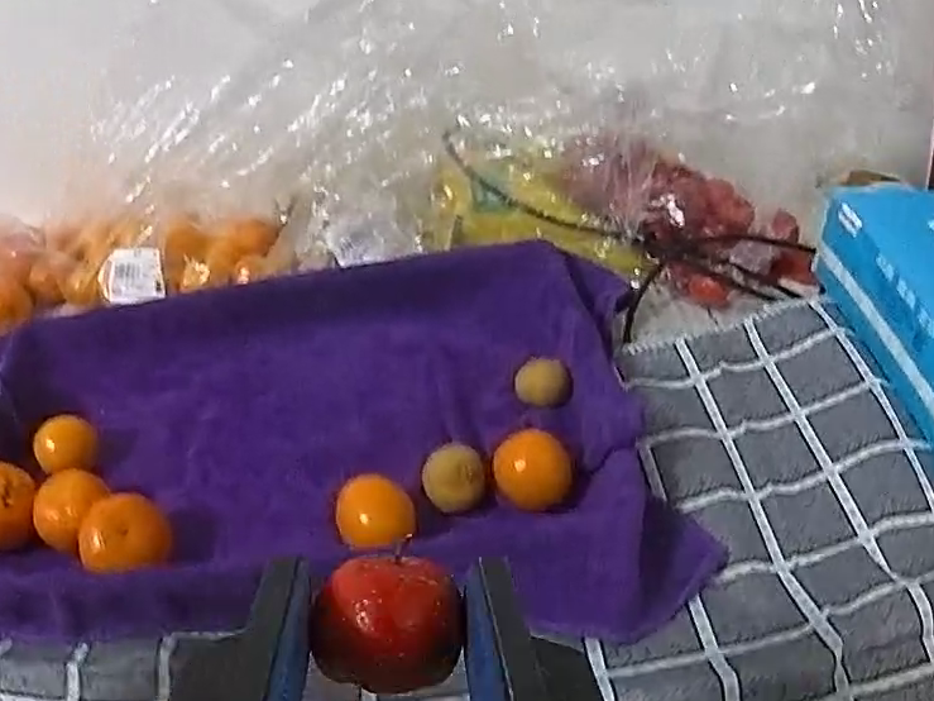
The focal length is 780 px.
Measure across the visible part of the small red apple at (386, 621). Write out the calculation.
Real size: about 2.2 cm
Edges: (386, 554), (386, 694)
Size in the image = 694 - 554 = 140 px
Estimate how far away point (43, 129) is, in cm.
53.5
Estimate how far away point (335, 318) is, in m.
0.446
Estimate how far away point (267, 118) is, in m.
0.483
